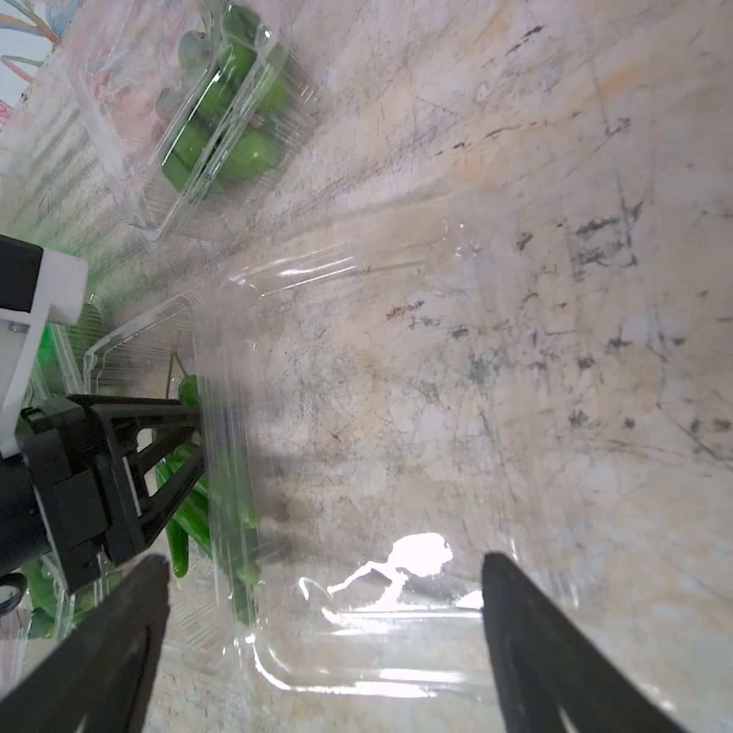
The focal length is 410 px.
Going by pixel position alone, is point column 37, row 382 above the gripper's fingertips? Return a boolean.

True.

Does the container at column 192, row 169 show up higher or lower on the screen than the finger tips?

In the 2D image, the container at column 192, row 169 appears higher than the finger tips.

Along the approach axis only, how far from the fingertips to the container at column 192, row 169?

About 20.7 cm along the axis.

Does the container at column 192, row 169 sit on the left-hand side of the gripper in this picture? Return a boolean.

True

